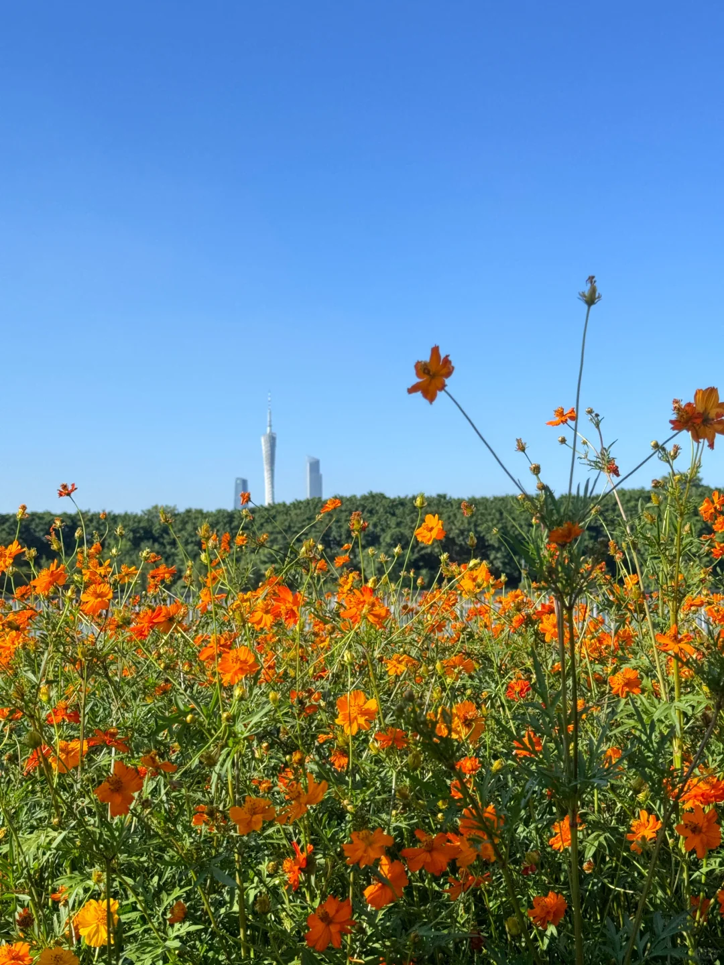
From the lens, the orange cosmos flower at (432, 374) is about 40.9 inches away.
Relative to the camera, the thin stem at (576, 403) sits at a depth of 39.5 inches.
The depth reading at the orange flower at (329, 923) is 40.0 inches.
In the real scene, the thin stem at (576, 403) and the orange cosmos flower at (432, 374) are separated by 5.4 inches, point to point.
